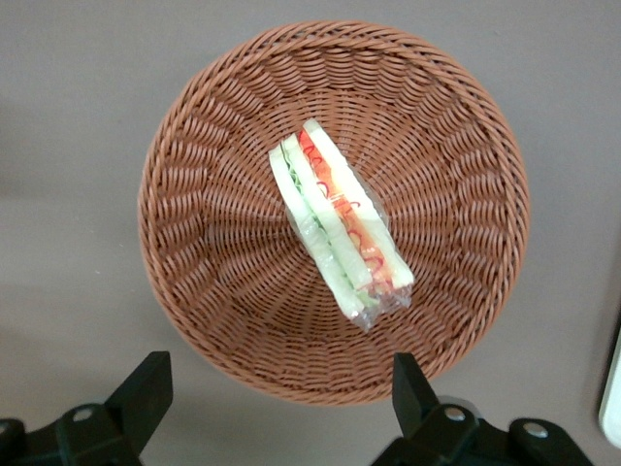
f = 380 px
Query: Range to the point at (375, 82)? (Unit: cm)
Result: That's 28.7 cm.
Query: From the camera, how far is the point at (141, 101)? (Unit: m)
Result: It's roughly 0.319 m from the lens.
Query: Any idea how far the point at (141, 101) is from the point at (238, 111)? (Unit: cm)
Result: Somewhere around 9.1 cm.
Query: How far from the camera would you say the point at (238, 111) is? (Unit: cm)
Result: 29.8 cm, roughly.
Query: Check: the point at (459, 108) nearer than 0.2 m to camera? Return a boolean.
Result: False
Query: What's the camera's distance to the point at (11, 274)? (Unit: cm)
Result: I'd say 35.4 cm.
